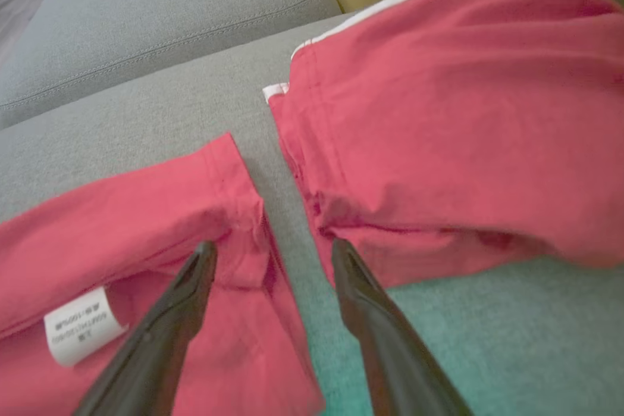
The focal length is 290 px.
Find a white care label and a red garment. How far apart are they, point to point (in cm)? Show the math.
White care label: at (82, 327), depth ≈ 11.0 cm
Red garment: at (114, 235), depth ≈ 12.2 cm
Gap in the image plane ≈ 3.5 cm
Depth gap = 12.2 − 11.0 = 1.2 cm
Straight-line distance = √(gap in the image plane² + depth gap²) = √(3.5² + 1.2²) = 3.7 cm
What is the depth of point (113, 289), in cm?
12.1
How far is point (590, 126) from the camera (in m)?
0.11
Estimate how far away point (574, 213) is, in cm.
9.4
